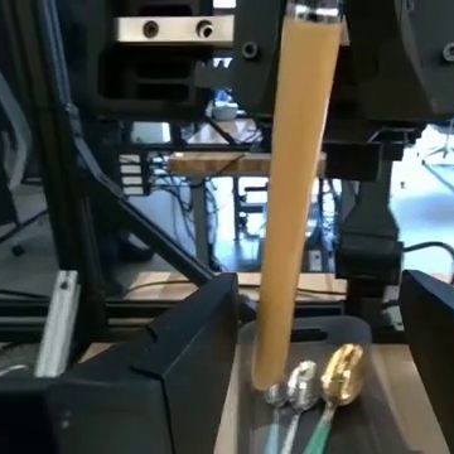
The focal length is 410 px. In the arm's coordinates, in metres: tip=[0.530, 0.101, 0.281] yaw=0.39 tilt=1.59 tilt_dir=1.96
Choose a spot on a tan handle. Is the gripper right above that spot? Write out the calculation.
Tan handle: at (291, 189)
Going straight down, the gripper lands at: (328, 294)
Gap right in the image ≈ -0.008 m
Gap up in the image ≈ -0.020 m, ignoring height (the point only appears above the landing spot because of the viewpoint)
Image right, in the arm's axes = (cos(yaw), sin(yaw)) = (cos(0.39), sin(0.39)) = (0.925, 0.380)
Image up, in the arm's axes = (-sin(yaw), cos(yaw)) = (-0.380, 0.925)
Move = gap right * image right + gap up * image up = -0.008 * (0.925, 0.380) + (-0.020) * (-0.380, 0.925) = (0.000, -0.022) m
Target = tip + move = (0.530, 0.101) + (0.000, -0.022) = (0.530, 0.079) m
Distance to move = sqrt(0.000^2 + (-0.022)^2) = 0.022 m
Lined up (within 0.02 m)? 0.022 >= 0.02, so no
